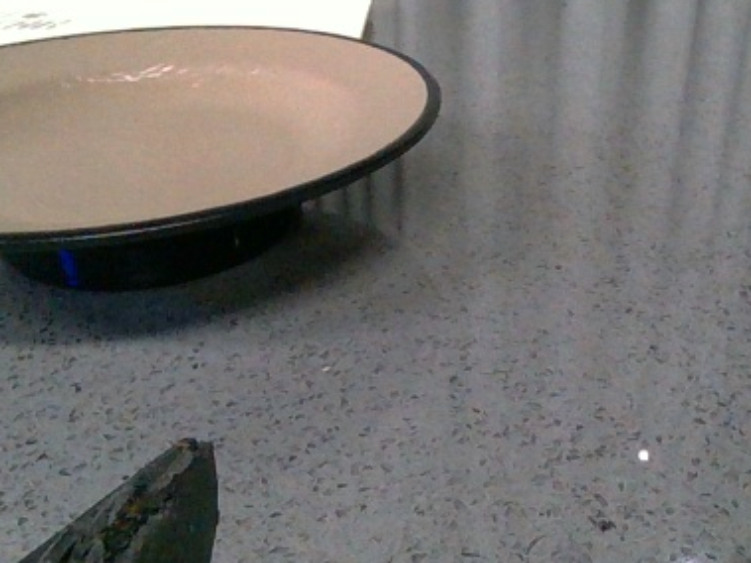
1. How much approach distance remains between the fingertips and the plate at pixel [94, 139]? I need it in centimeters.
~23.5 centimeters
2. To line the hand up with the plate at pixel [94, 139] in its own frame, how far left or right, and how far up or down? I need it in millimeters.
159 millimeters to the left and 40 millimeters down
